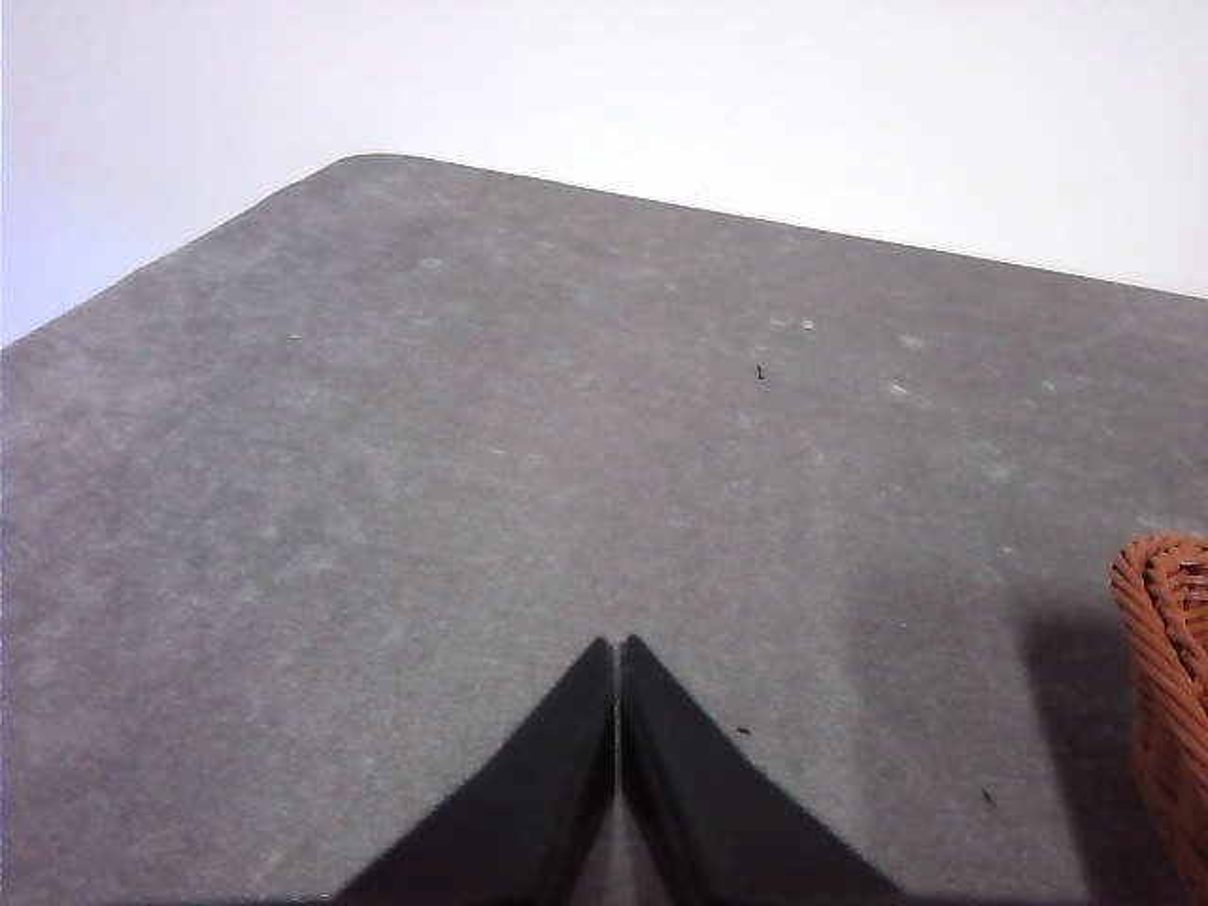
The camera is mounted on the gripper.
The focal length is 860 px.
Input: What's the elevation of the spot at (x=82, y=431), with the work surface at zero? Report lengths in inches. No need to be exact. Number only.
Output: 0
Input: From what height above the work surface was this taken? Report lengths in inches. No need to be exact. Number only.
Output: 8
